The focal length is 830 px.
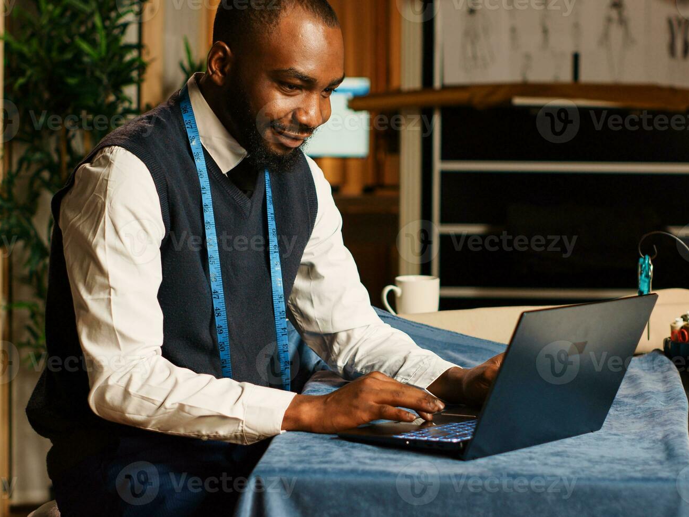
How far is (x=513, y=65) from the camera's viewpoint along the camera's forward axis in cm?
388

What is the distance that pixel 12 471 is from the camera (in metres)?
3.21

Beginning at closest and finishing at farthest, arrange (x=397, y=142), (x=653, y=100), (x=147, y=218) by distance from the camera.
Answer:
1. (x=147, y=218)
2. (x=653, y=100)
3. (x=397, y=142)

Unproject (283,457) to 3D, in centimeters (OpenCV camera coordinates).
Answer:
(-7, 24, 100)

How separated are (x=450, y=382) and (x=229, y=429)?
0.40 metres

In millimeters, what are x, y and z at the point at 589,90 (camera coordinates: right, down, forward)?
(1040, -713, 3460)

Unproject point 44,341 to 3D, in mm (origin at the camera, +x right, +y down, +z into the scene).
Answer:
(-1103, 303, 3098)

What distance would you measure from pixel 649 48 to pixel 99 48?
2473mm

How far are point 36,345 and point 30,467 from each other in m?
0.51

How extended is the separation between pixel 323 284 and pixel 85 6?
178 centimetres

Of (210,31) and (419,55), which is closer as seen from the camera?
(419,55)

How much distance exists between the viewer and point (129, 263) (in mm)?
1244

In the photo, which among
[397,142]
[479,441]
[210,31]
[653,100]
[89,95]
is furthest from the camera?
[397,142]

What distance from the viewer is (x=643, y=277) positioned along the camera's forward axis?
166 centimetres

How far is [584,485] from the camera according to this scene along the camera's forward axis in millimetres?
910

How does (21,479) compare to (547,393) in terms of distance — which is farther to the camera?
(21,479)

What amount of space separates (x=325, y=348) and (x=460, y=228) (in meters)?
2.27

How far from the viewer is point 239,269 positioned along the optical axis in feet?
4.83

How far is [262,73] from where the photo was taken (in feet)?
4.58

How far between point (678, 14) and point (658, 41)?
0.15 metres

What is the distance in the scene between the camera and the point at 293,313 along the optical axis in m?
1.69

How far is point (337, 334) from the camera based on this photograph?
1636mm

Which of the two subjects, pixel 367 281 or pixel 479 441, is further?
pixel 367 281
